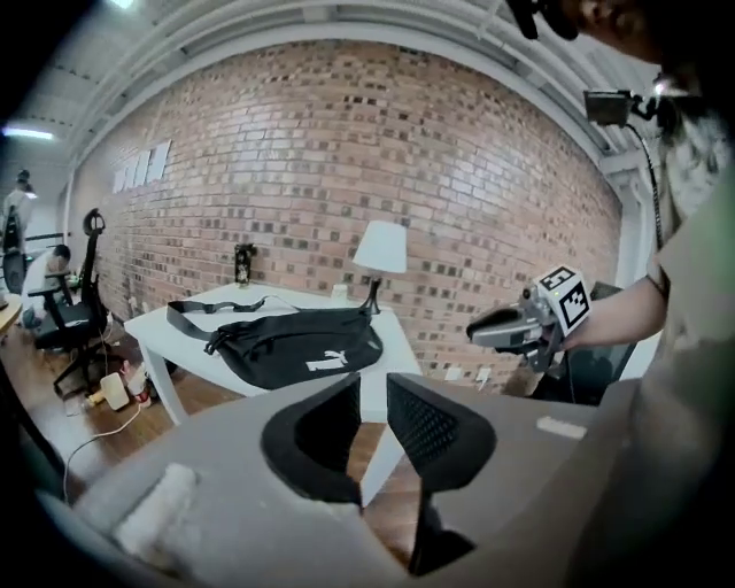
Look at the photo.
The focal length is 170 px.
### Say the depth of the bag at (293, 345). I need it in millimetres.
322

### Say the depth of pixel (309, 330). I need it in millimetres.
379

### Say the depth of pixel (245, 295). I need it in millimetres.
629

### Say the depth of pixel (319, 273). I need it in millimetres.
804

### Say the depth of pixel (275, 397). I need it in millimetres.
76

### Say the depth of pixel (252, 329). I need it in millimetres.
351

